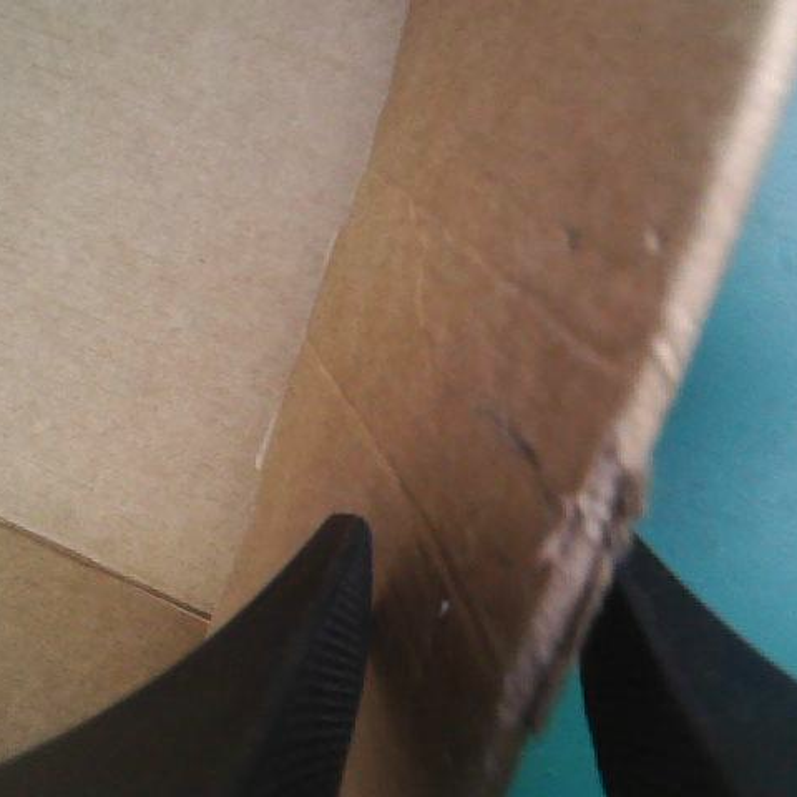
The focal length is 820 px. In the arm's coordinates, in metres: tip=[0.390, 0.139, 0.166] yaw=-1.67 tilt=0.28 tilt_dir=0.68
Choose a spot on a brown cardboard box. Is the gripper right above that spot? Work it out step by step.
Brown cardboard box: pixel (148, 178)
Spot straight below the gripper: (475, 575)
Offset right in the image ≈ -0.090 m
Offset up in the image ≈ 0.060 m
Image right, in the arm's axes = (cos(yaw), sin(yaw)) = (cos(-1.67), sin(-1.67)) = (-0.099, -0.995)
Image up, in the arm's axes = (-sin(yaw), cos(yaw)) = (0.995, -0.099)
Move = offset right × image right + offset up × image up = -0.090 × (-0.099, -0.995) + 0.060 × (0.995, -0.099) = (0.069, 0.084) m
Target = tip + move = (0.390, 0.139) + (0.069, 0.084) = (0.459, 0.223) m
Distance to move = √(0.069² + 0.084²) = 0.109 m
Lined up (within 0.02 m)? 0.109 ≥ 0.02, so no
